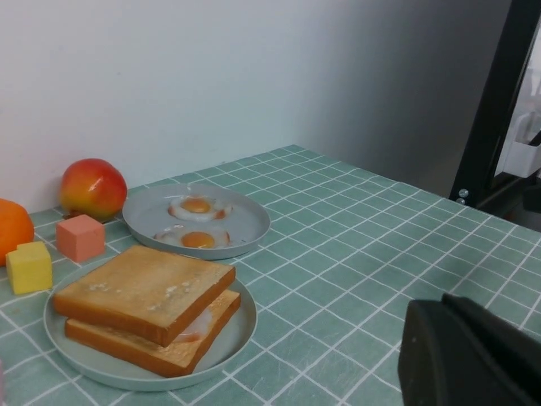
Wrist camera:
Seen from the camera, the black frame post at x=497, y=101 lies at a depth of 82 cm.
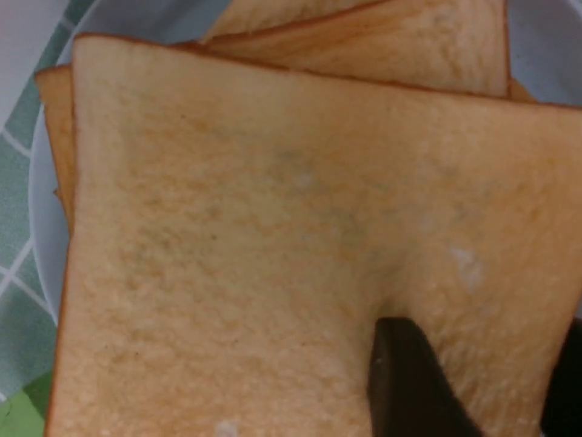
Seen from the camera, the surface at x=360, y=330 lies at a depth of 10 cm.
